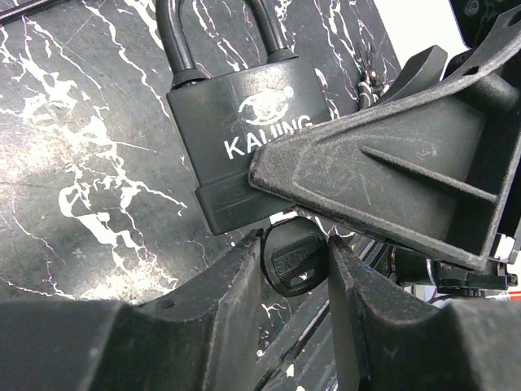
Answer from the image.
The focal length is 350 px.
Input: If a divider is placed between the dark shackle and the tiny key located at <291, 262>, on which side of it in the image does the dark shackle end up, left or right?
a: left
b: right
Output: a: left
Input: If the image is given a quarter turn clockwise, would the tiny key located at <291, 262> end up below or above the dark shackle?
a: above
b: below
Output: b: below
